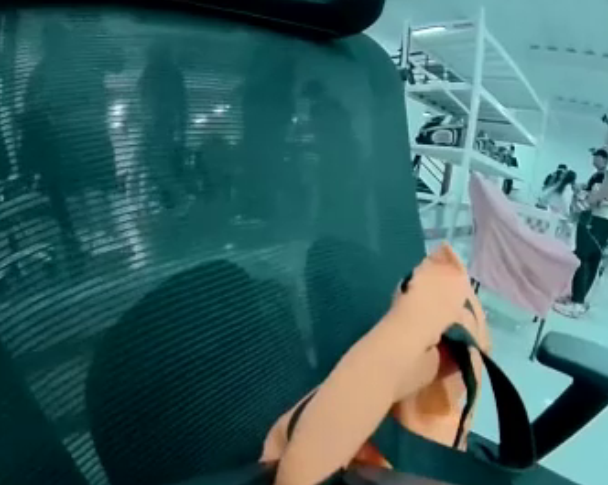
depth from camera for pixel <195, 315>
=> Roughly 0.162 m from the viewpoint.
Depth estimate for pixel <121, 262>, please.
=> The camera is 0.144 m from pixel <121, 262>.
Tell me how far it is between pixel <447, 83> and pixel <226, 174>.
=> About 2.133 m apart.
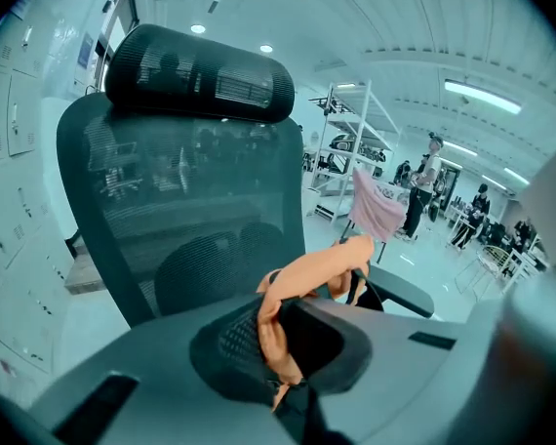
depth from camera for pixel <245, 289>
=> Roughly 0.298 m from the viewpoint.
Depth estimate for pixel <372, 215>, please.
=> The camera is 1.394 m from pixel <372, 215>.
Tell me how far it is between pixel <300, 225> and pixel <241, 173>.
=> About 0.214 m apart.
